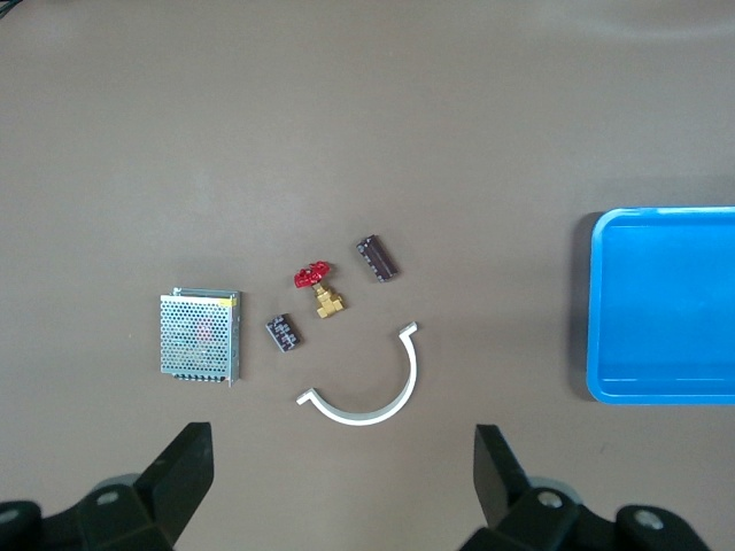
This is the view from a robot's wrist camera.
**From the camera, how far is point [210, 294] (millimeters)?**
624 millimeters

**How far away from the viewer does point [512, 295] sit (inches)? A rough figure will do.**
24 inches

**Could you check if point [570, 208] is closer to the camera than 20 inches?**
no

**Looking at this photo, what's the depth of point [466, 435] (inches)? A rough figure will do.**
25 inches

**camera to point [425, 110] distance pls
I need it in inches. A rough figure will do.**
24 inches

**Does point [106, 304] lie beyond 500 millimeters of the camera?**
yes

